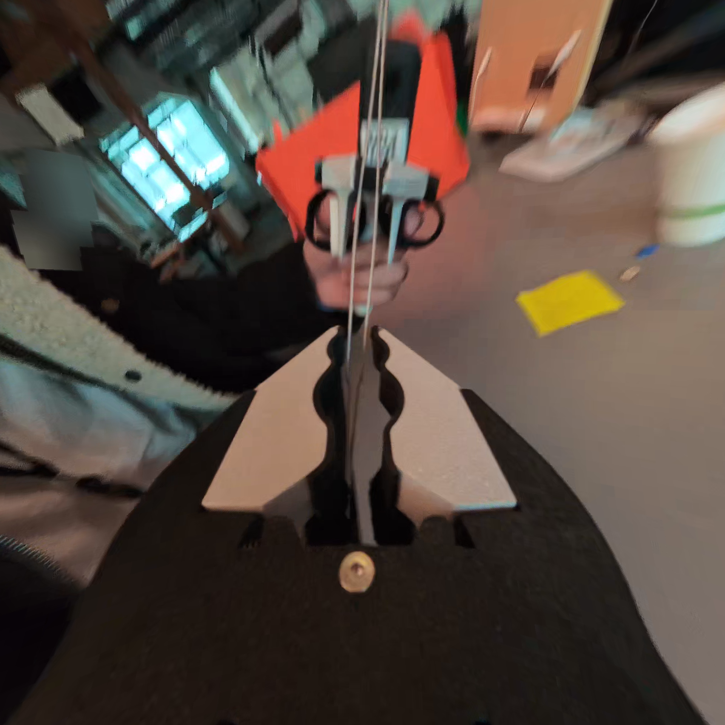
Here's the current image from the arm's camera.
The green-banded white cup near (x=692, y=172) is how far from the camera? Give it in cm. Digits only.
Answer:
28.1
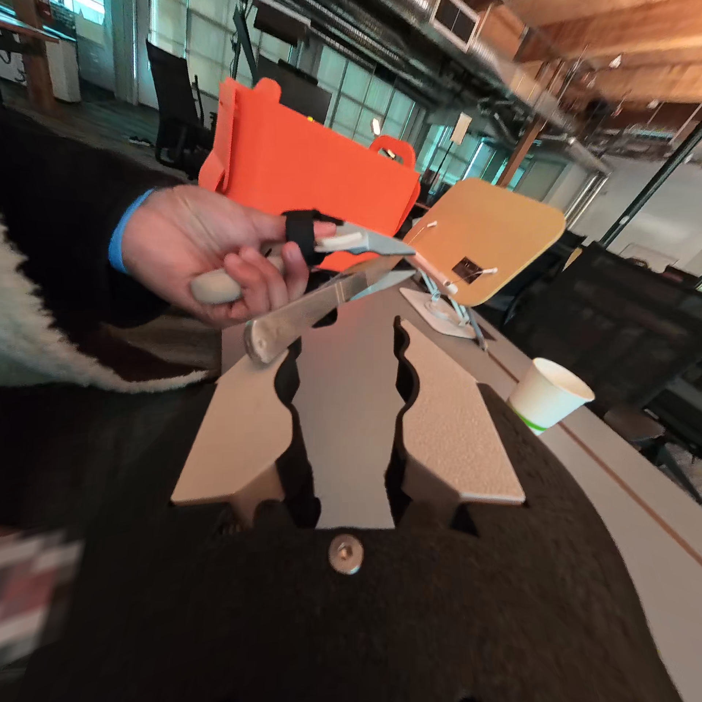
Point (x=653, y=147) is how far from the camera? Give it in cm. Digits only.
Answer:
468.4
